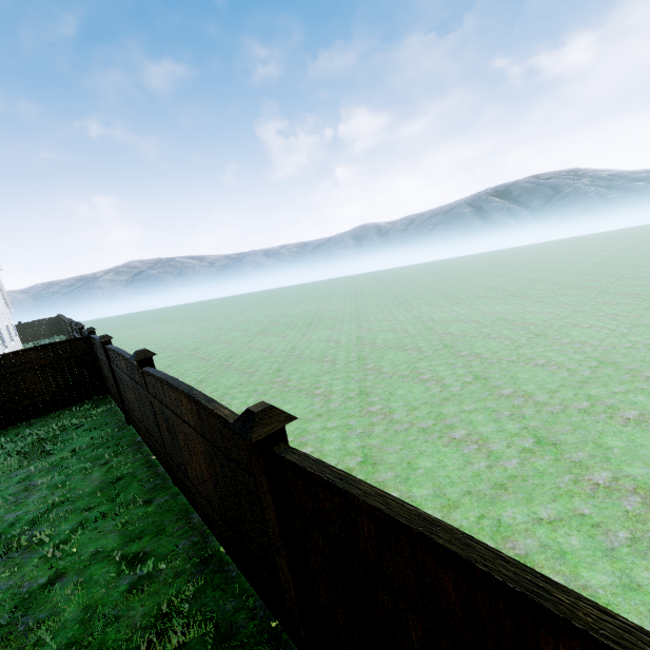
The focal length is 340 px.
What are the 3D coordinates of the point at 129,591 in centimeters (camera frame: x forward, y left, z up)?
(363, 212, -288)

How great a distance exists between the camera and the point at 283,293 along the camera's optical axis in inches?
1621

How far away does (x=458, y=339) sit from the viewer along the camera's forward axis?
1026 cm

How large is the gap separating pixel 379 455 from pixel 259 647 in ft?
9.51

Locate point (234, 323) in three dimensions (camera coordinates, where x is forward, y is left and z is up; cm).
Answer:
(2215, 596, 6)

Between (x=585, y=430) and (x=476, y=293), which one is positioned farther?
(x=476, y=293)

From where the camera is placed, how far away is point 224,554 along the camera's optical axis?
389 cm

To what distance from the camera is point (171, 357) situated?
14952mm

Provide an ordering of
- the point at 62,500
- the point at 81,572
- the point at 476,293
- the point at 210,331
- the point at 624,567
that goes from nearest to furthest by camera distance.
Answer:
the point at 624,567, the point at 81,572, the point at 62,500, the point at 476,293, the point at 210,331

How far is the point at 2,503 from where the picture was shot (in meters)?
5.69

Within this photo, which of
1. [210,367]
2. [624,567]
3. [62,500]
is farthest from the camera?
[210,367]

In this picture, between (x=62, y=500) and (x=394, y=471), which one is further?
(x=62, y=500)

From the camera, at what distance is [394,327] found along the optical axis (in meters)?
13.5

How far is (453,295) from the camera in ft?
63.4

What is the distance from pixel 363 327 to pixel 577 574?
12003 mm

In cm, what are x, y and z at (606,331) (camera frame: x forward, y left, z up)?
(903, -756, -17)

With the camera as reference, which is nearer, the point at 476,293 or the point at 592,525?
the point at 592,525

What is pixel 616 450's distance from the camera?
4.41m

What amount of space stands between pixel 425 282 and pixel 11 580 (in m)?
26.8

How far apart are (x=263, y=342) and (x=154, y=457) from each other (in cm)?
866

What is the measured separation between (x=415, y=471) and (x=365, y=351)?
20.2 feet

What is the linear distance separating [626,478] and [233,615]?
456 centimetres

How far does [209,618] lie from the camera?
3.19m
